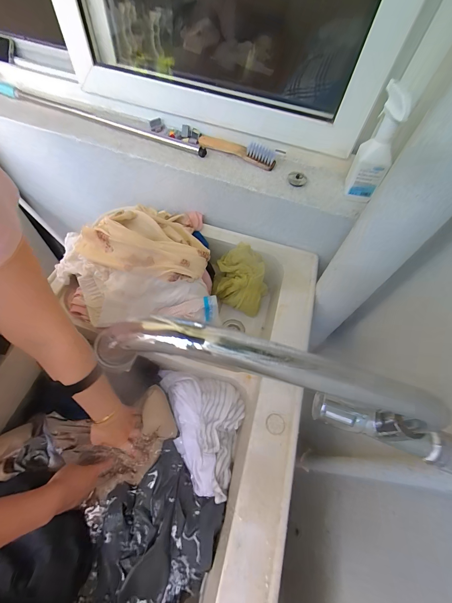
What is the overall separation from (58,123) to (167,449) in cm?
84.7

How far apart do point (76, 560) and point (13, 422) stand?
298 millimetres

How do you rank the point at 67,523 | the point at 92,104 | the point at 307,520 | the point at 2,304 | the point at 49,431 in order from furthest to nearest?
the point at 92,104, the point at 307,520, the point at 49,431, the point at 67,523, the point at 2,304

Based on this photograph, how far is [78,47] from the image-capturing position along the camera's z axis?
0.594 m

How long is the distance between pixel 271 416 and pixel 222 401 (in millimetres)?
121

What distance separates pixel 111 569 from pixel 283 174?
845 mm

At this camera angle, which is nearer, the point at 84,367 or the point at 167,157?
the point at 84,367

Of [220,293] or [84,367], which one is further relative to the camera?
[220,293]

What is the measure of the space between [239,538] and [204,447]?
158 millimetres

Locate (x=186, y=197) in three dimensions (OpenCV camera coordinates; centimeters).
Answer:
(-10.8, -28.2, 69.1)

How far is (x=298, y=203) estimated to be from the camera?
0.585m

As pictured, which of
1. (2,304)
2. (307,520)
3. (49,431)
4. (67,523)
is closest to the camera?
(2,304)

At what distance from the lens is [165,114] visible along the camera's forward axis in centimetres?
64.6

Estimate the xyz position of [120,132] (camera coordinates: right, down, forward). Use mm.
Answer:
(-273, -436, 658)

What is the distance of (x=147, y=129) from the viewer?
0.662 metres

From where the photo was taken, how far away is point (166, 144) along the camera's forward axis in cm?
64.5

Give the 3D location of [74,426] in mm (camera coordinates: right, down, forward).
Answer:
(-312, 257, 525)

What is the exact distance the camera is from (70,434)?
0.518 meters

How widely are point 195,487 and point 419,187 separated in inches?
24.03

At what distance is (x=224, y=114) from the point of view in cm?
60.5

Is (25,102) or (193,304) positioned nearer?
(193,304)

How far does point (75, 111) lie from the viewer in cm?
66.9

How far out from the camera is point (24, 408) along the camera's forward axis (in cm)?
55.9
